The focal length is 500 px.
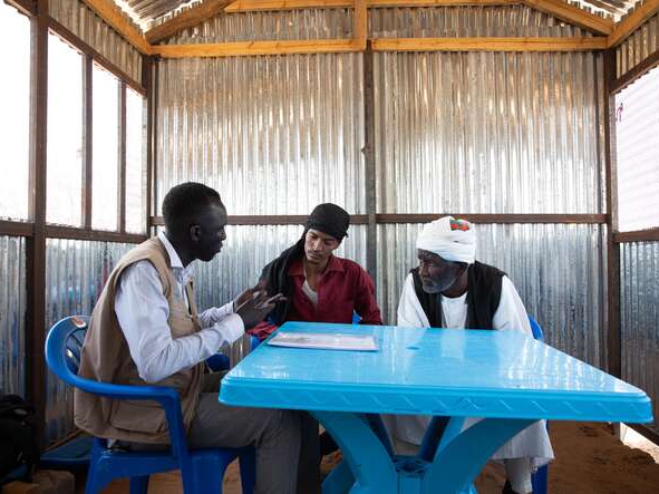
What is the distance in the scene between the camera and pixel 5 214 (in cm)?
318

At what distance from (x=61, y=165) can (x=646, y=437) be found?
5224 mm

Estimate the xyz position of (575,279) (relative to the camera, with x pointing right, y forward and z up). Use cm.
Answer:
(243, 495, -32)

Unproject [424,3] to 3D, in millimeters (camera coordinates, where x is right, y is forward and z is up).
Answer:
(960, 5066, 2463)

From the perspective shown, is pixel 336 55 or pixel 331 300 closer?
pixel 331 300

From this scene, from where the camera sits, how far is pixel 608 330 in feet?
15.9

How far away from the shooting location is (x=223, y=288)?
16.8ft

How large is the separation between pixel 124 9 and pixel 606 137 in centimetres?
480

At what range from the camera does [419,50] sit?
501 centimetres

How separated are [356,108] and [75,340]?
358cm

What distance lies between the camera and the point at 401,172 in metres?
5.02

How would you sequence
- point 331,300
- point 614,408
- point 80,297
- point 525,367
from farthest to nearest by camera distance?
point 80,297 > point 331,300 > point 525,367 > point 614,408

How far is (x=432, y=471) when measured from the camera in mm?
1786

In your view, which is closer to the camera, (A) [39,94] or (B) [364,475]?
(B) [364,475]

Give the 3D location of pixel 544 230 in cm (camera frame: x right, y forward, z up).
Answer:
(214, 499, 17)

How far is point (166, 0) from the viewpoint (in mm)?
4827

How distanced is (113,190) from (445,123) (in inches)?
129

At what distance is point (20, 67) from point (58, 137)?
56 cm

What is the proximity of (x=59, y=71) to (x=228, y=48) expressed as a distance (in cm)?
176

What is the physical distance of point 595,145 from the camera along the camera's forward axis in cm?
499

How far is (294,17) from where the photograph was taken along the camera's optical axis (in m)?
5.17

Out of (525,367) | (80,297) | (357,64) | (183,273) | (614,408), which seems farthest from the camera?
(357,64)

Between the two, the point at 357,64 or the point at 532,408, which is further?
the point at 357,64
